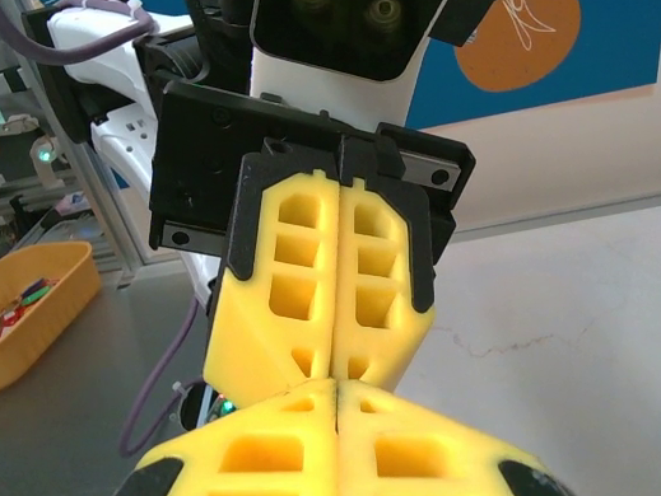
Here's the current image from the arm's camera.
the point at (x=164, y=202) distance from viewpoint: 155 mm.
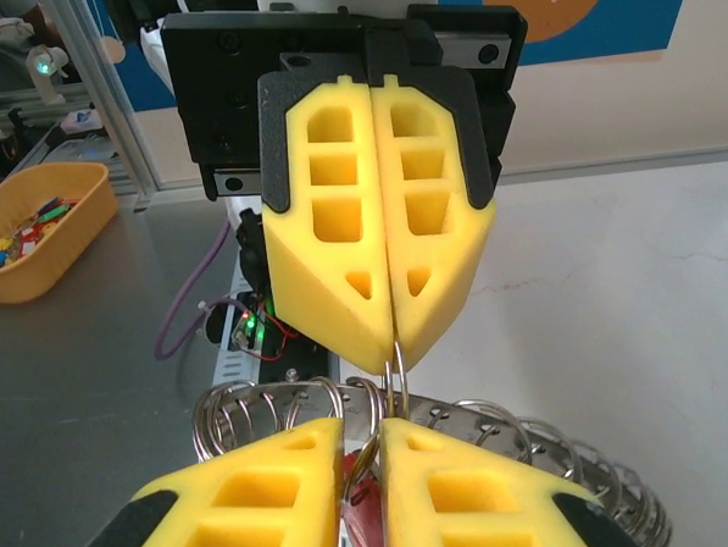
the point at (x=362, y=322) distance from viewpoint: 91 mm.
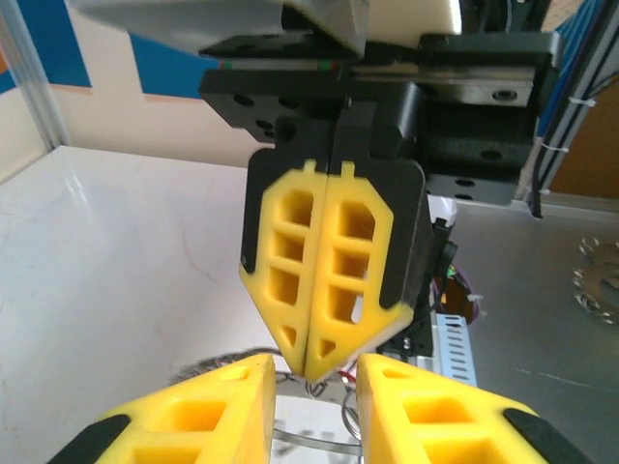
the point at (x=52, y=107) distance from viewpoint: 812 mm.
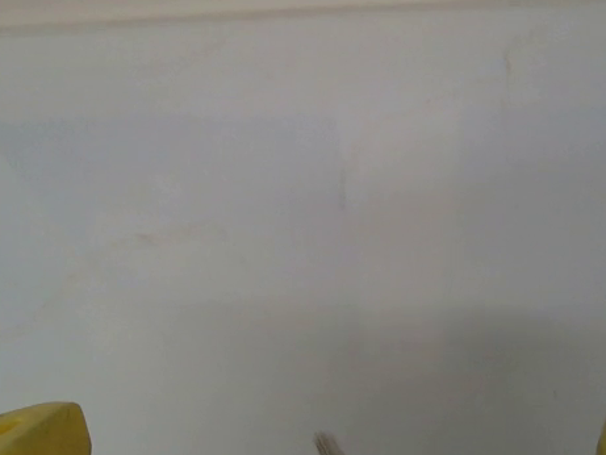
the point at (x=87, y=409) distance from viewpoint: 221 mm.
